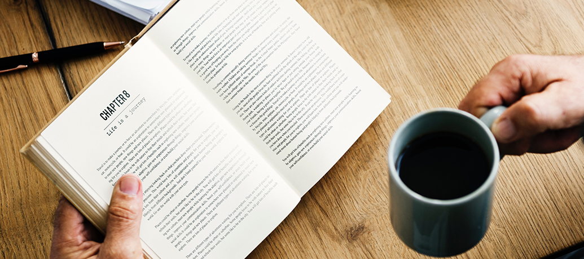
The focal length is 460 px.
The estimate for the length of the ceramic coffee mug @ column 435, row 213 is 11.1 cm.
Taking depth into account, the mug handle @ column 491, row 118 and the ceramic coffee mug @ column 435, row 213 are 11.0 cm apart.
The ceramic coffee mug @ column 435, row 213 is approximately 7.8 cm in width.
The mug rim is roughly 7.7 cm across.
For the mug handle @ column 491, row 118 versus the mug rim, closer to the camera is the mug rim.
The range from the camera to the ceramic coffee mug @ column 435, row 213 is 32.3 cm.
